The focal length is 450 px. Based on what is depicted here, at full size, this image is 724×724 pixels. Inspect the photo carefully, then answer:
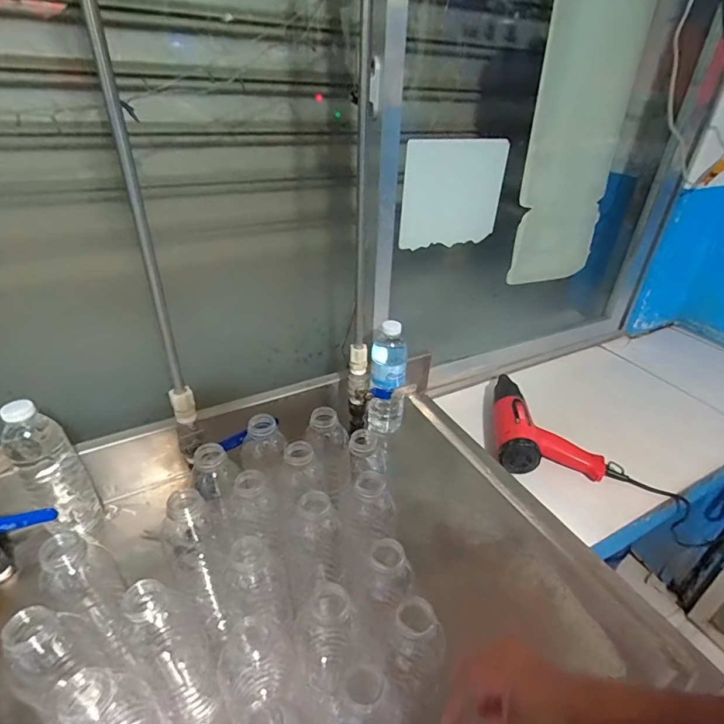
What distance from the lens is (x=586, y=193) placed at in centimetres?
87.2

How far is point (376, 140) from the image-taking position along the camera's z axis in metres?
0.651

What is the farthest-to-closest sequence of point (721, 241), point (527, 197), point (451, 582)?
1. point (721, 241)
2. point (527, 197)
3. point (451, 582)

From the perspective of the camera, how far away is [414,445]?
79.6cm

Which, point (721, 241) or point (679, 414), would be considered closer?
point (679, 414)

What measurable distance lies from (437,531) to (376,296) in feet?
1.299

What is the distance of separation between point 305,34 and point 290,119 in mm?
127

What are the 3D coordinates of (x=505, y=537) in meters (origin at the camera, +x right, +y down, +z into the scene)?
(0.207, 0.253, 0.625)

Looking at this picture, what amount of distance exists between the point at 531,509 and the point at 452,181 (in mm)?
537

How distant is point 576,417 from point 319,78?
33.78 inches

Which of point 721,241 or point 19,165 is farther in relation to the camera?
point 721,241

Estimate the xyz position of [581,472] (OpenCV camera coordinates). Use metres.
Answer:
(0.397, 0.201, 0.784)

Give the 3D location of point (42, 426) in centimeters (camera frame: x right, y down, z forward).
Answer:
(-37.8, 7.7, 55.4)

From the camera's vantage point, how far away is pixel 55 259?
77.1 cm

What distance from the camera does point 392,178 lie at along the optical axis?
678 millimetres

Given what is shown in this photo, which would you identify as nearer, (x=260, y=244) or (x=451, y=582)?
(x=451, y=582)

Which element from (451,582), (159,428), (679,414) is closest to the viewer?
(451,582)

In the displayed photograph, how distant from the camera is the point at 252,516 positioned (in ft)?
1.522

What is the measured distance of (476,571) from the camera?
0.583 metres

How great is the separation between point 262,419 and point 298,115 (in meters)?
0.585

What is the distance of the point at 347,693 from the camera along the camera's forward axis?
1.456ft

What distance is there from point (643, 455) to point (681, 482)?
0.083 meters

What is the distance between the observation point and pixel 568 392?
3.322ft
